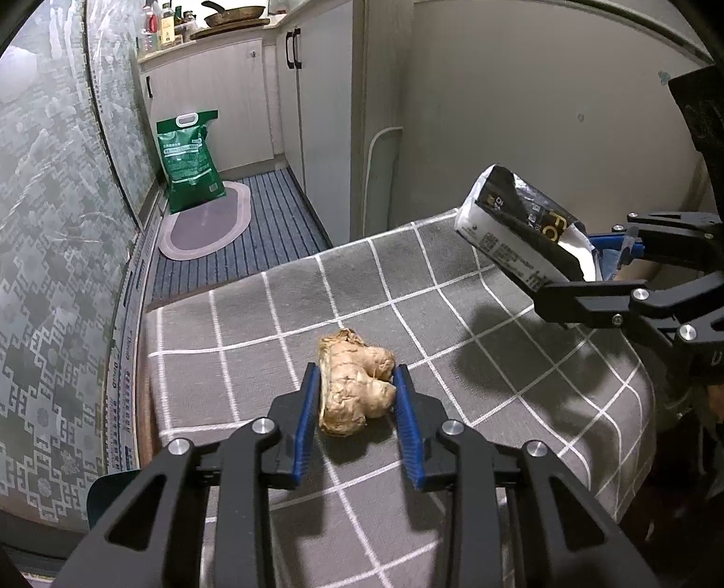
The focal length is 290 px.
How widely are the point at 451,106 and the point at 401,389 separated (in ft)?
1.123

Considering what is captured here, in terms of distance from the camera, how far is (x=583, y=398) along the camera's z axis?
0.114 meters

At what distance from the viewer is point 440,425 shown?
0.079 meters

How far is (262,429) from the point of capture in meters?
0.074

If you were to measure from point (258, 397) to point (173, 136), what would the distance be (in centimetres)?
126.2

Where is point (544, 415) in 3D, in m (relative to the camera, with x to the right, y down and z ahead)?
(0.092, 0.060, 0.114)

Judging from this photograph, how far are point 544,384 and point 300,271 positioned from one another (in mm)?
149

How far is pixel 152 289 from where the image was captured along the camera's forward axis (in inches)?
29.28

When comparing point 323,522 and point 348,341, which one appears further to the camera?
point 348,341

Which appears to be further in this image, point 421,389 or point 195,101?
point 195,101

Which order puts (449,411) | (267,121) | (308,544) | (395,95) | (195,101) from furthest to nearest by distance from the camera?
(267,121) → (195,101) → (395,95) → (449,411) → (308,544)

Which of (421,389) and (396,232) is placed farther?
(396,232)

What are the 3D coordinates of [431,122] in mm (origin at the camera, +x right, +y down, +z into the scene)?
(97, -239, 341)

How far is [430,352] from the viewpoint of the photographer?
0.146 meters

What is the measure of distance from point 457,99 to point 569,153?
0.163 metres

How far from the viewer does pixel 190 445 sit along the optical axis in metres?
0.063

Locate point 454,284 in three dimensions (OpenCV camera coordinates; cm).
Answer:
(5.8, -0.6, 17.4)

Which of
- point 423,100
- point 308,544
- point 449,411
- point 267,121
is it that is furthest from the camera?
point 267,121

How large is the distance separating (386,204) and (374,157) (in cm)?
10.5

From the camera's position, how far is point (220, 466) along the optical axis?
6.2 centimetres

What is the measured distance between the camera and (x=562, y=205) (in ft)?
0.664

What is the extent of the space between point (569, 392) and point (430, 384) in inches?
3.19

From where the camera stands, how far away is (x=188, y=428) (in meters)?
0.099
